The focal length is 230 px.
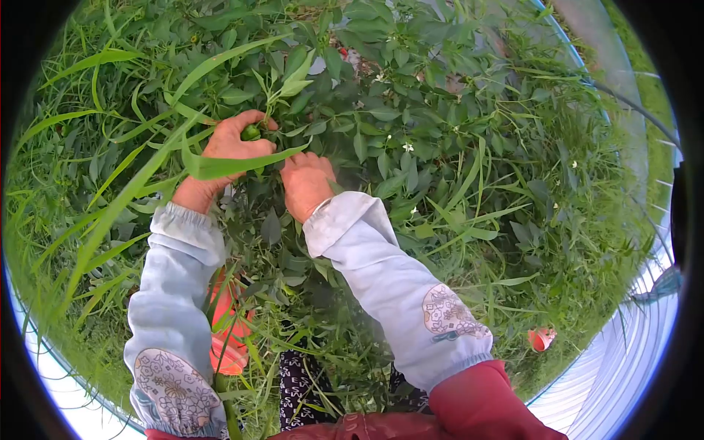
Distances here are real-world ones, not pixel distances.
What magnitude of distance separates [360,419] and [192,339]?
21.4 cm

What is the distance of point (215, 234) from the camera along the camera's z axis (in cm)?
23.8

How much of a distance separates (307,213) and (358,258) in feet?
0.295

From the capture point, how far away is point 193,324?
16.3cm

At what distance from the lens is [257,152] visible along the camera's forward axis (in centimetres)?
24.1

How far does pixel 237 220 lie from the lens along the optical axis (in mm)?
376

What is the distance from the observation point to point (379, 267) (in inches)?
9.97

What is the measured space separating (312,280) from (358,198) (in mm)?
274

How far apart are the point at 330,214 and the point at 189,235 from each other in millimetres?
161

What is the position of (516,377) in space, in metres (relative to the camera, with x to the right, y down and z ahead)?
(1.964, 1.824, 1.507)

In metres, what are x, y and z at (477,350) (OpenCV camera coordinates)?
(0.135, 0.136, 0.172)

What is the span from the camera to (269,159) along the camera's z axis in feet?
0.482

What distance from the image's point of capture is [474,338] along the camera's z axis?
0.578ft

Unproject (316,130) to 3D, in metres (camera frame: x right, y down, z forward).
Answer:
(-0.043, -0.129, 0.311)

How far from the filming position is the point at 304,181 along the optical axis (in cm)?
29.2

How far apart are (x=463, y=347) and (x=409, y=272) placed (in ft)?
0.354

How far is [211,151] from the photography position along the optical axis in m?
0.215
